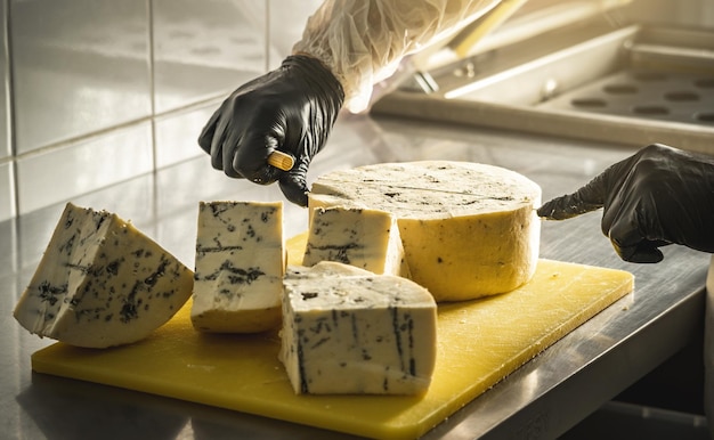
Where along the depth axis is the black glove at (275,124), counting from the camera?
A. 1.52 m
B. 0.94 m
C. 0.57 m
A
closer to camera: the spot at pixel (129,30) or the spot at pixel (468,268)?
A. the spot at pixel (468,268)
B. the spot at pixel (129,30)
A
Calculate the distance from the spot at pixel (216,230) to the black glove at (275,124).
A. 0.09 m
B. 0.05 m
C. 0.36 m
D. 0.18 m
D
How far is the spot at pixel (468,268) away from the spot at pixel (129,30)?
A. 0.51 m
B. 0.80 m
A
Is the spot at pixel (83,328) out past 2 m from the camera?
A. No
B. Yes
A
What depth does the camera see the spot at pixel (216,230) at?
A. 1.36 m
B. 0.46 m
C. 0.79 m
A
